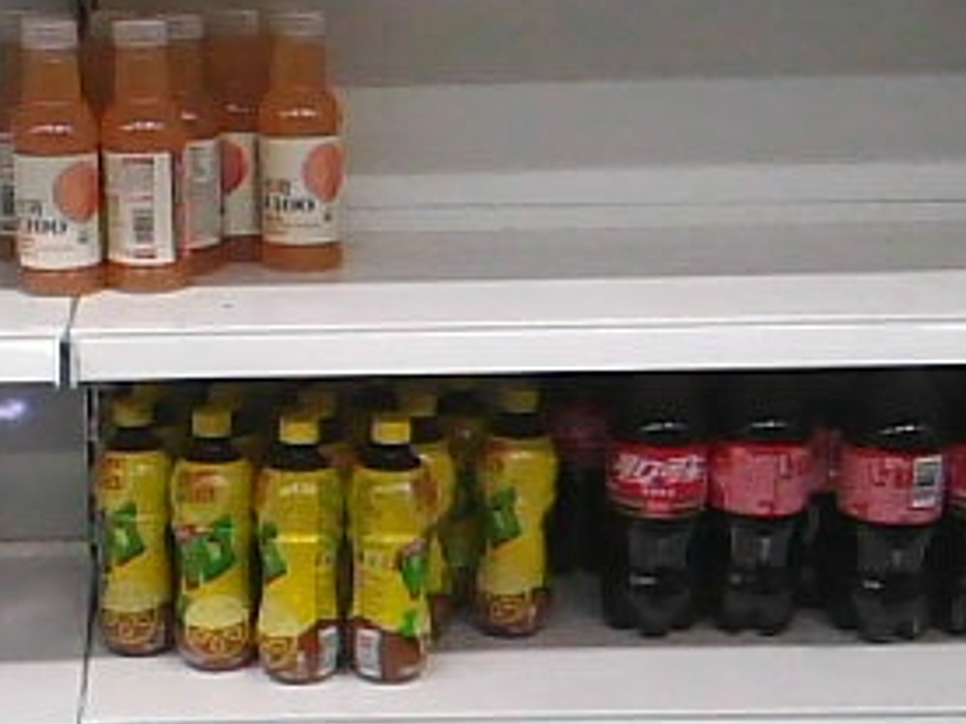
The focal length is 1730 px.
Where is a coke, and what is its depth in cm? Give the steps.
Position in the image: (656, 431)
Endpoints: (608, 503), (706, 507)
Span in the image = √((706 − 608)² + (507 − 503)²) = 98 px
True span ≈ 7.5 cm
Depth = focal length × true span ÷ span in the image = 1730 × 7.5 ÷ 98 = 132.4 cm
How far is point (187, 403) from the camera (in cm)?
132.2
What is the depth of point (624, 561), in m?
1.368
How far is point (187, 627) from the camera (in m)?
1.329
